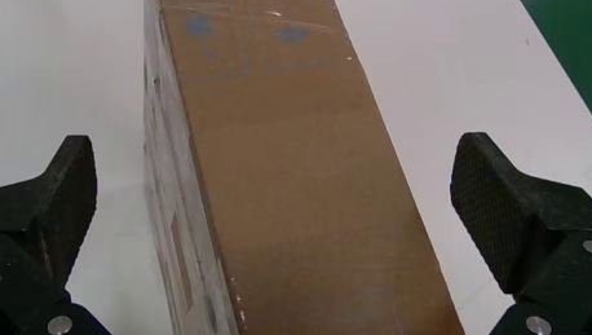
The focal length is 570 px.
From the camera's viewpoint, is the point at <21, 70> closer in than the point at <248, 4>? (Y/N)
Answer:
N
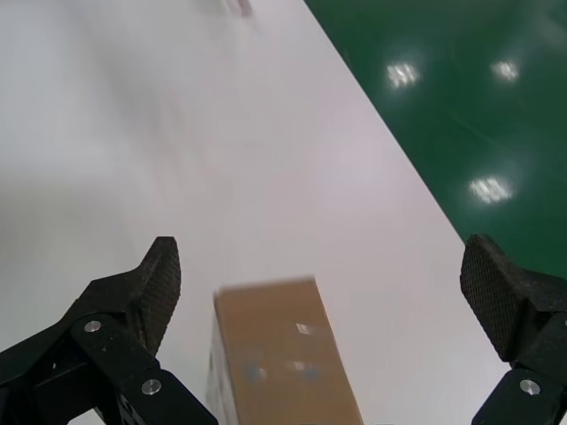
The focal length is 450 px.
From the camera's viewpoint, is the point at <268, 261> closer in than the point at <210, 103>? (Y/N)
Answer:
Y
